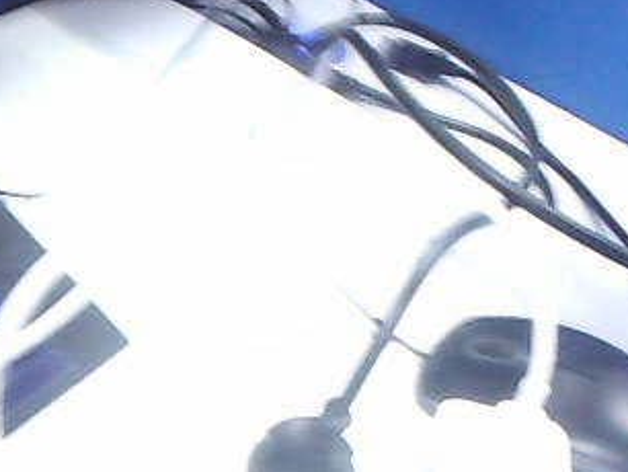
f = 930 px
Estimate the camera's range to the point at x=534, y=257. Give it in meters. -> ~0.436 meters.
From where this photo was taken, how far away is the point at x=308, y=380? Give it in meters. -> ~0.361 meters.
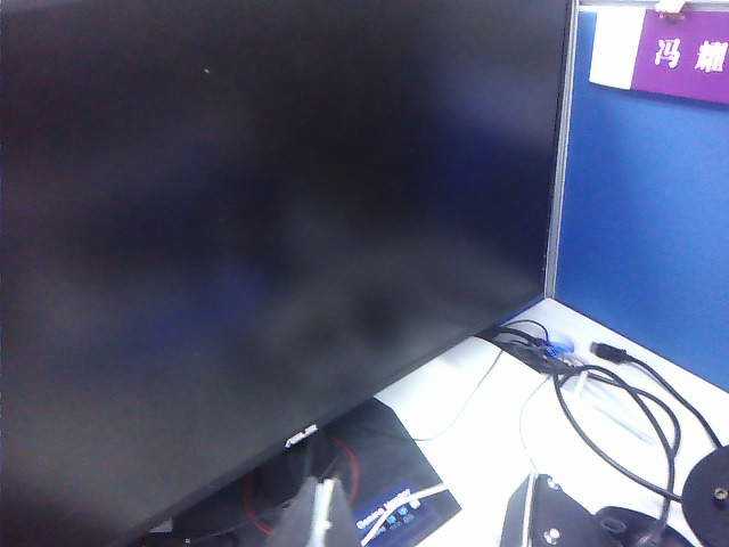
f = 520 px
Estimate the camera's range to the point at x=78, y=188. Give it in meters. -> ~0.270 meters.
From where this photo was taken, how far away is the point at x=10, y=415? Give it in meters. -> ~0.301 meters.
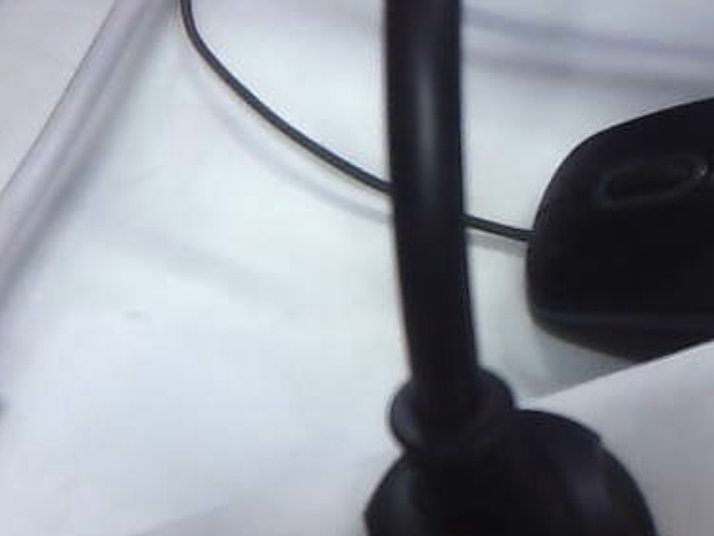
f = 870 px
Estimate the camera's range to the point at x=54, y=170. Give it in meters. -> ~0.202 meters.
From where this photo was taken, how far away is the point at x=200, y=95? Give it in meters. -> ~0.213 meters.
